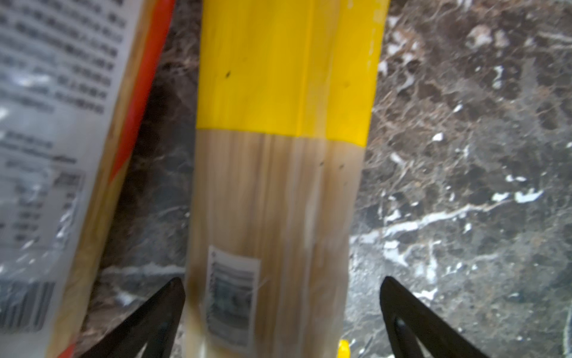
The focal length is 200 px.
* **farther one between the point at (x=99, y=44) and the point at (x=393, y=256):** point at (x=393, y=256)
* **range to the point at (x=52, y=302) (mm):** 76
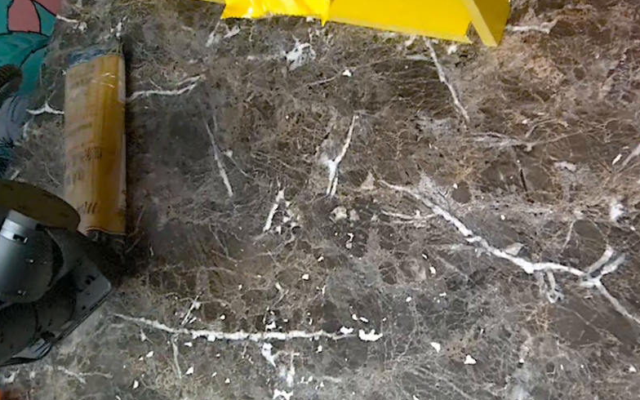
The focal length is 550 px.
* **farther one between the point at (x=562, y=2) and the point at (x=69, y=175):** point at (x=69, y=175)
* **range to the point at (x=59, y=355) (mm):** 635
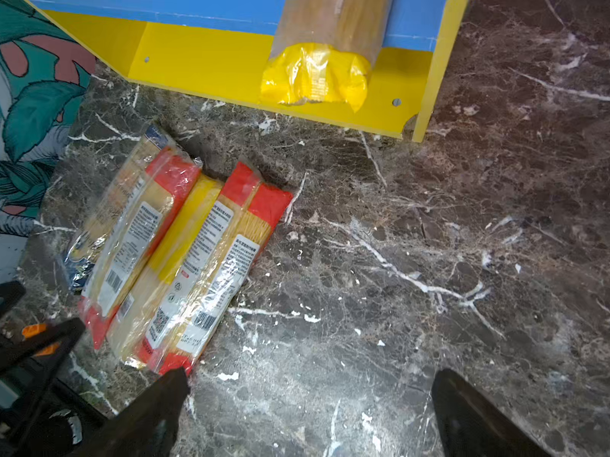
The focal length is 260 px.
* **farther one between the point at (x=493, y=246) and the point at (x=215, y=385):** point at (x=215, y=385)
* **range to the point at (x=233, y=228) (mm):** 326
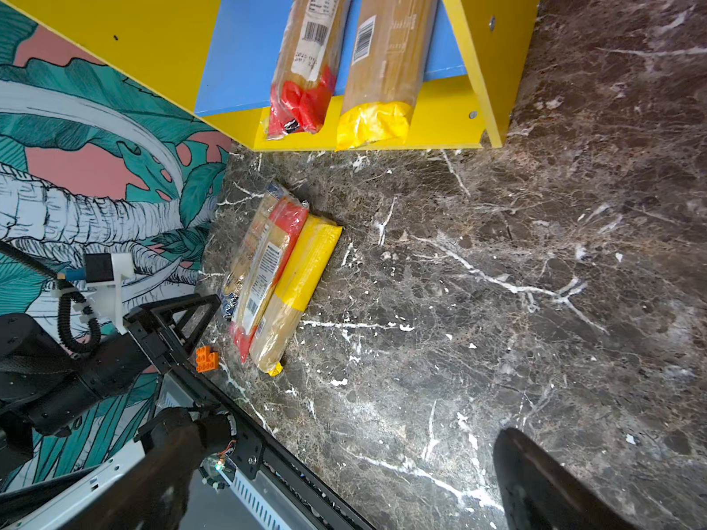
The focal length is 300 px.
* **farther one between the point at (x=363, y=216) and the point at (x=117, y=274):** point at (x=363, y=216)
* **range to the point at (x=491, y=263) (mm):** 362
